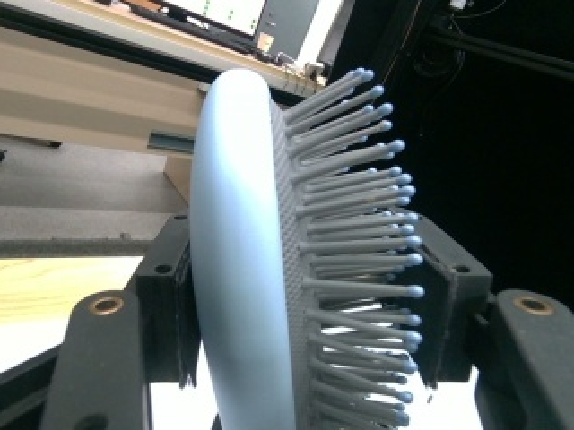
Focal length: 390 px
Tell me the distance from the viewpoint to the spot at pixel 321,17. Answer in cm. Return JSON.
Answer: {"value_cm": 516.0}
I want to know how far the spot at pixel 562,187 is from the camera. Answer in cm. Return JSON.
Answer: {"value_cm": 105.0}
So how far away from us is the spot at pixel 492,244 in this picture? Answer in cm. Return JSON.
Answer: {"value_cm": 117.5}
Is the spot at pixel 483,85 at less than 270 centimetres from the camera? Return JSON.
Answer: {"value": true}
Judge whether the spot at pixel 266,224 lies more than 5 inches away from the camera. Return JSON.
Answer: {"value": false}
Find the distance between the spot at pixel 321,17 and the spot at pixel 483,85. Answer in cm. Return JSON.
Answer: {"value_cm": 453.1}
